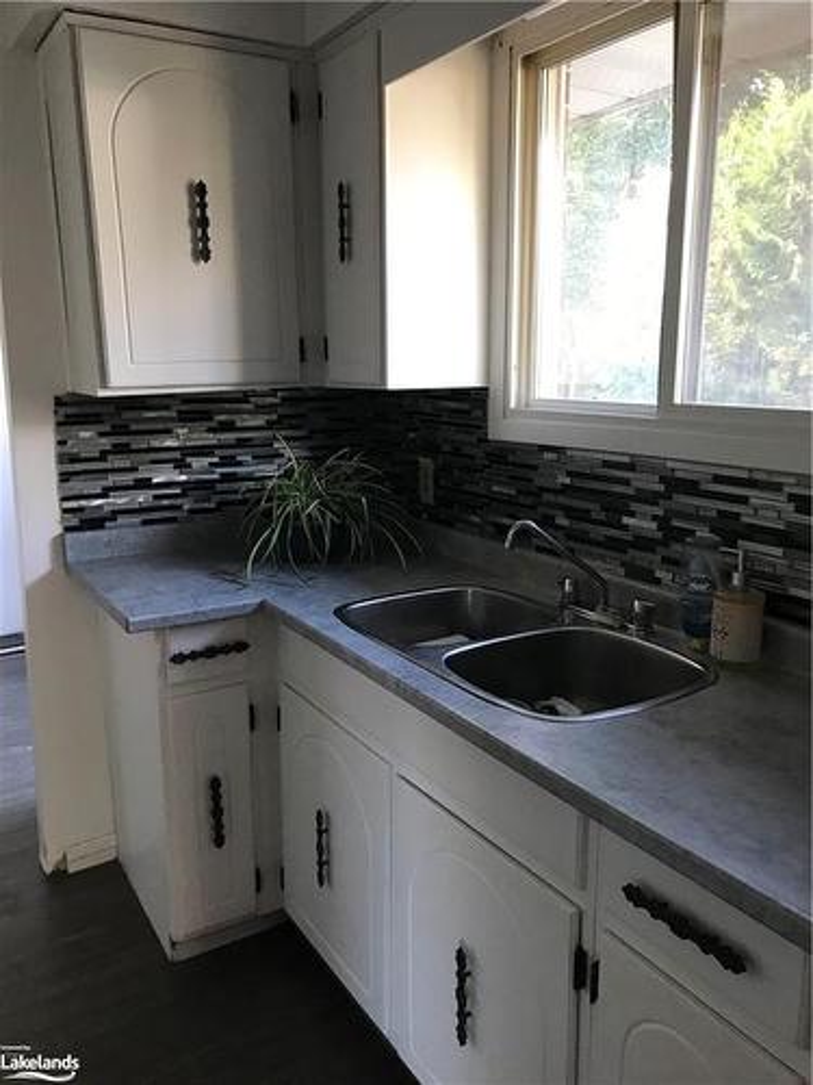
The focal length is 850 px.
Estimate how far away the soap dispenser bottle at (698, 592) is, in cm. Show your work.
Edges: (705, 534), (695, 649)
Real size ≈ 20.9 cm
Apparent size = √((705 - 695)² + (649 - 534)²) = 115 px
Distance from the camera = focal length × real size / apparent size = 850 × 20.9 / 115 = 154.5 cm
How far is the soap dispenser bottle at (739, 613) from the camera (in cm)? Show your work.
Edges: (741, 548), (734, 665)
Real size ≈ 20.1 cm
Apparent size = √((741 - 734)² + (665 - 548)²) = 117 px
Distance from the camera = focal length × real size / apparent size = 850 × 20.1 / 117 = 146.0 cm
